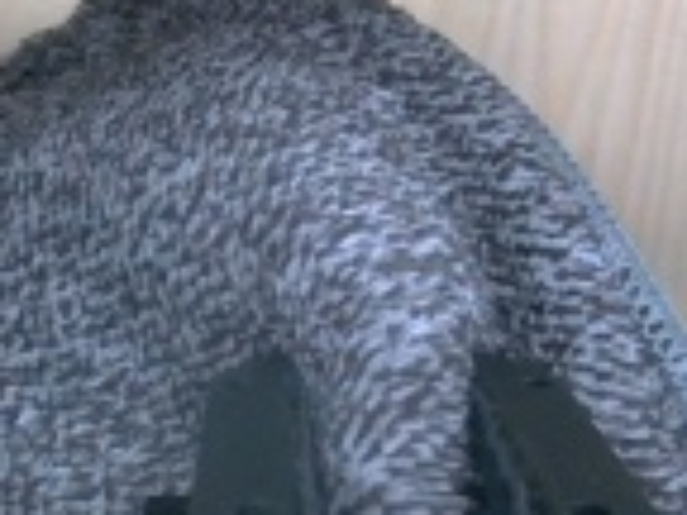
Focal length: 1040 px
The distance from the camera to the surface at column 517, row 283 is 3.9in.
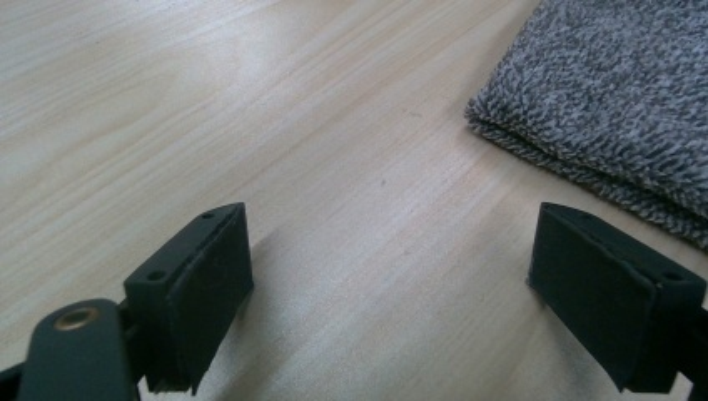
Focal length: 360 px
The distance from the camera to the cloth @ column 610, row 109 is 4.2in.
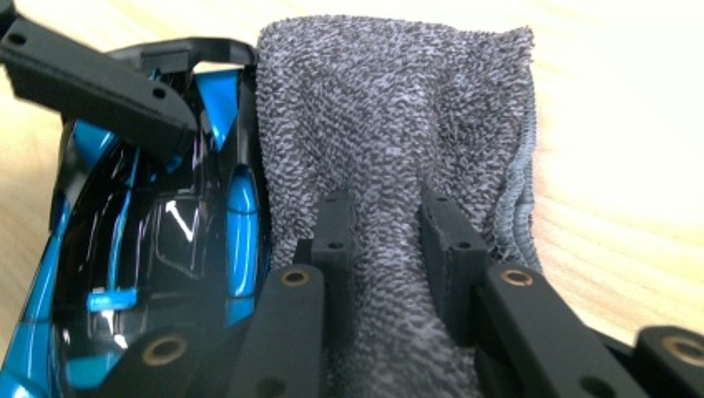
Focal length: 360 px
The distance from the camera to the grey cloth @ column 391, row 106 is 3.5in.
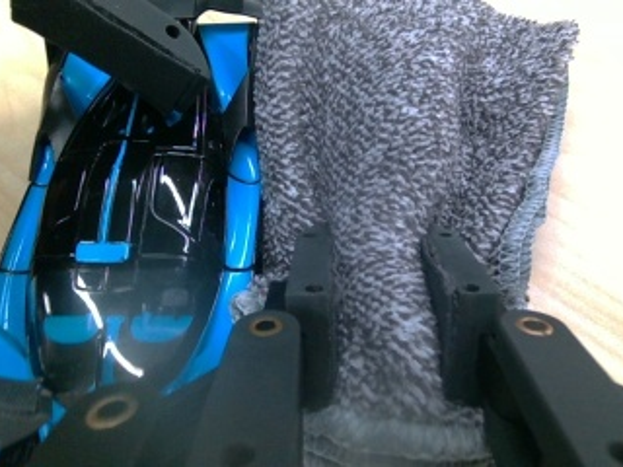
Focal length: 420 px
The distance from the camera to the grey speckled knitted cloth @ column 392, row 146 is 3.3in.
